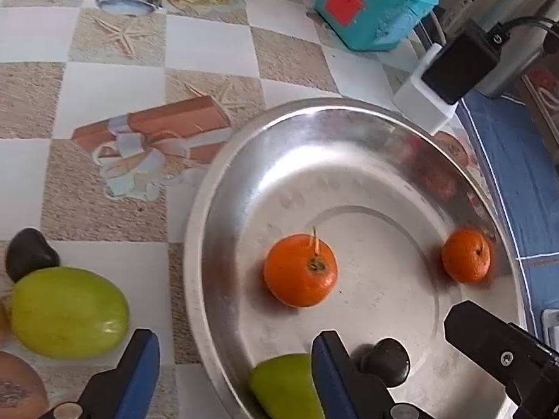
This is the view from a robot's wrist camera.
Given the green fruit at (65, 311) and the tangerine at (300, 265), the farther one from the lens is the tangerine.
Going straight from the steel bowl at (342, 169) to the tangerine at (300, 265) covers 9.7cm.
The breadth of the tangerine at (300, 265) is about 3.5cm.
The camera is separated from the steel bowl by 24.6cm.
